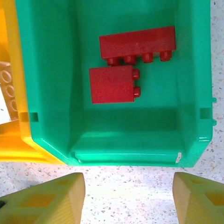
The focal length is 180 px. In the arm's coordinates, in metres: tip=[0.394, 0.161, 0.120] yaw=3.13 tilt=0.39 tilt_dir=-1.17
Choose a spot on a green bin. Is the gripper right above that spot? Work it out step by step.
Green bin: pixel (193, 70)
Spot straight below the gripper: (140, 147)
Error right in the picture: about 0.035 m
Error up in the picture: about 0.057 m
Picture right, in the arm's axes = (cos(yaw), sin(yaw)) = (cos(3.13), sin(3.13)) = (-1.000, 0.012)
Picture up, in the arm's axes = (-sin(yaw), cos(yaw)) = (-0.012, -1.000)
Move = error right * picture right + error up * picture up = 0.035 * (-1.000, 0.012) + 0.057 * (-0.012, -1.000) = (-0.036, -0.057) m
Target = tip + move = (0.394, 0.161) + (-0.036, -0.057) = (0.358, 0.104) m
Length of the move = sqrt((-0.036)^2 + (-0.057)^2) = 0.067 m
Lined up (within 0.02 m)? 0.067 >= 0.02, so no
